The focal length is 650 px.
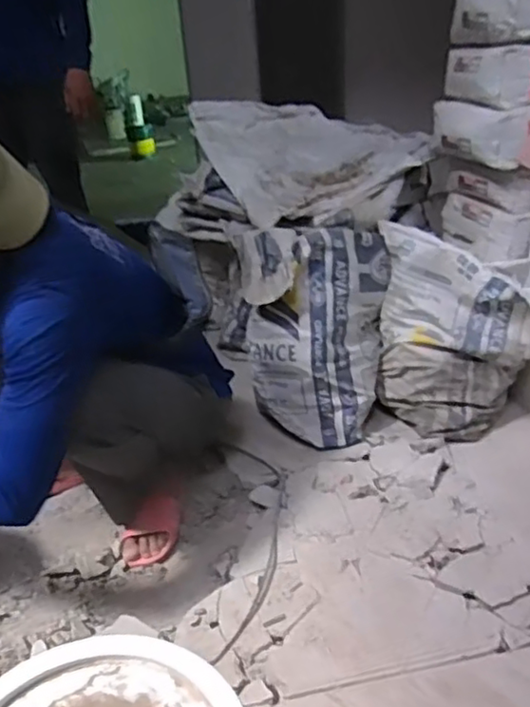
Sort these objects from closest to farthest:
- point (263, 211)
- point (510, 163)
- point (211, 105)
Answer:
point (510, 163) → point (263, 211) → point (211, 105)

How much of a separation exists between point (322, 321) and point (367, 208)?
31.6cm

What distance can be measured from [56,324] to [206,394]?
1.344 ft

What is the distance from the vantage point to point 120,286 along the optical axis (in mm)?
1051

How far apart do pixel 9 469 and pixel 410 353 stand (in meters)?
0.920

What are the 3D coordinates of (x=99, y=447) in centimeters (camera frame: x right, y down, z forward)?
(-26.7, 15.4, 102.7)

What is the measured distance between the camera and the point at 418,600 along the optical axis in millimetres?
1101

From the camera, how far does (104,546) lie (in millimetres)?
1279

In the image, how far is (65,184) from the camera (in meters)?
2.318

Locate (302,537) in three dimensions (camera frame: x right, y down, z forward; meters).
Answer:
(0.075, 0.372, 1.265)

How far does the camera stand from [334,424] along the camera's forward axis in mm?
1520

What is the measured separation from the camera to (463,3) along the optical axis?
4.884ft

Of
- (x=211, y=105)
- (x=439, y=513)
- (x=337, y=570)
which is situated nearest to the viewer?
(x=337, y=570)

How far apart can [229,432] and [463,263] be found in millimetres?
644

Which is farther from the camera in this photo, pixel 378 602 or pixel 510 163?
pixel 510 163

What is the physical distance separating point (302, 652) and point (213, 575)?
0.838 feet

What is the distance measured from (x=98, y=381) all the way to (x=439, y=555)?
2.293ft

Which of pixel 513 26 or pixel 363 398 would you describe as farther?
pixel 363 398

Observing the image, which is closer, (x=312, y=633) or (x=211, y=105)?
(x=312, y=633)

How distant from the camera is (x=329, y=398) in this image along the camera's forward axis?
4.978 ft

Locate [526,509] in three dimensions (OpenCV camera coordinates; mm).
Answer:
(528, 322, 1301)

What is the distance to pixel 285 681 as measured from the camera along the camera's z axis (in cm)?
96.8

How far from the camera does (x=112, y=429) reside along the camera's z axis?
103.7 cm
